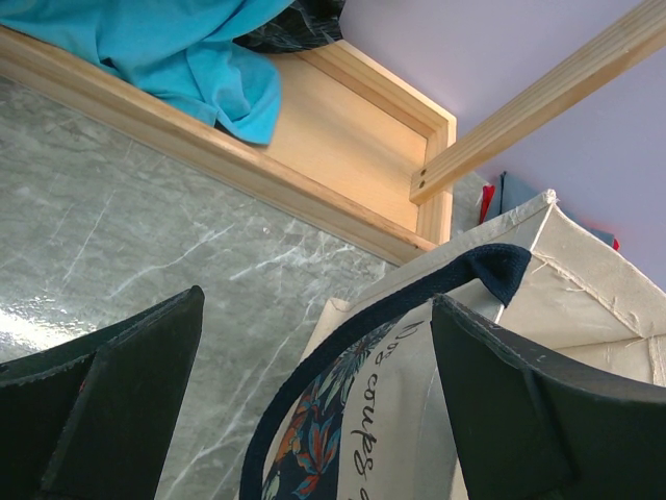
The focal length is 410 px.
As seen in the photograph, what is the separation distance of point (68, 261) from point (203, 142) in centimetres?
14.9

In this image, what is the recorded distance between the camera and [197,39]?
14.92 inches

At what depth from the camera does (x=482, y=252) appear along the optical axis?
191mm

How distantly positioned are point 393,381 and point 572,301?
160 mm

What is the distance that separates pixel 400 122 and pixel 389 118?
0.058ft

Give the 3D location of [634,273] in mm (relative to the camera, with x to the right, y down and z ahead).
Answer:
(181, 12, 241)

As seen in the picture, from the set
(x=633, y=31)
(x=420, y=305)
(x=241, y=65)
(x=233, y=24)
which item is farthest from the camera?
(x=241, y=65)

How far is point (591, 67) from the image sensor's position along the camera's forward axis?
0.346m

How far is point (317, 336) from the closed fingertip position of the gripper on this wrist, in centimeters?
26.5

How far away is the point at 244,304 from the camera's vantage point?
1.255ft

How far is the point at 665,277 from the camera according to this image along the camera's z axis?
749 millimetres

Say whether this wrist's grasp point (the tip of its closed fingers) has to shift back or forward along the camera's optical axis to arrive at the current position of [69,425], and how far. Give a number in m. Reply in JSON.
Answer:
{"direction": "back", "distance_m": 0.073}

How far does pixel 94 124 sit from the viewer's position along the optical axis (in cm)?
36.7

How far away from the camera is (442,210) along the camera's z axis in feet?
1.617

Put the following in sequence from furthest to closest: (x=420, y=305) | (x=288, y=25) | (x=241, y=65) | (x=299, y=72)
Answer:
(x=299, y=72) → (x=288, y=25) → (x=241, y=65) → (x=420, y=305)

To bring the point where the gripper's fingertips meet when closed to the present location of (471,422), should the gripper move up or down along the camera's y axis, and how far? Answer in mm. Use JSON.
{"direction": "down", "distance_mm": 26}

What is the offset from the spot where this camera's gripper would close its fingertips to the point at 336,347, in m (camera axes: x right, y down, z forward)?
(0.009, 0.035, 0.077)

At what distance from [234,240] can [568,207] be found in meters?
0.556

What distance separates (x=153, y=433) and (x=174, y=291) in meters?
0.259

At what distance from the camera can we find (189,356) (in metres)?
0.139

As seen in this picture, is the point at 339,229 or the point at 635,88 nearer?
the point at 339,229

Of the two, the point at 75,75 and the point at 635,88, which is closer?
the point at 75,75

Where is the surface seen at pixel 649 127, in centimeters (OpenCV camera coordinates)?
(41.2, -16.2, 52.2)

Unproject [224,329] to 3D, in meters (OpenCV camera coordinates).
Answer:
(-0.096, 0.069, 0.366)

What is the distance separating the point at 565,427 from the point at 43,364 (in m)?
0.095

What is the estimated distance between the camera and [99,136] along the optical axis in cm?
36.6

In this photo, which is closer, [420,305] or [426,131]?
[420,305]
